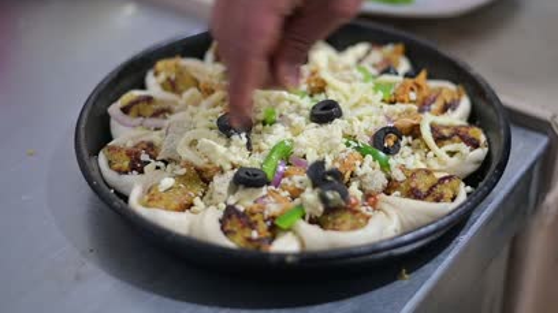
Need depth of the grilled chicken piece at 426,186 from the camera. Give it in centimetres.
80.1 centimetres

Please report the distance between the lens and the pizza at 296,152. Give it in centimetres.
81.9 centimetres

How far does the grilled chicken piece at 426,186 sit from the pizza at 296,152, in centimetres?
8.7 centimetres

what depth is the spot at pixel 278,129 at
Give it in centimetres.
83.7 centimetres

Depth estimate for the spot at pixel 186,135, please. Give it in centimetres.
82.7 centimetres

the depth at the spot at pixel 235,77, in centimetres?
71.8 centimetres

